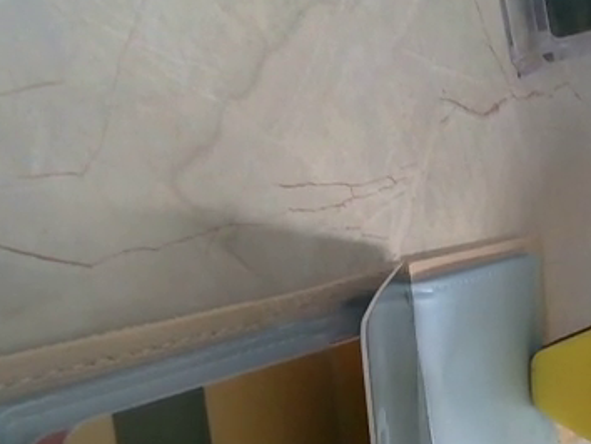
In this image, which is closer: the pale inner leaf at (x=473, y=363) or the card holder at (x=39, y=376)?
The card holder
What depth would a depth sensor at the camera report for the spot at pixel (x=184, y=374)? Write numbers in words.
Ten centimetres
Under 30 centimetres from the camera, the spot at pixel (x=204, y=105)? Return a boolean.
True
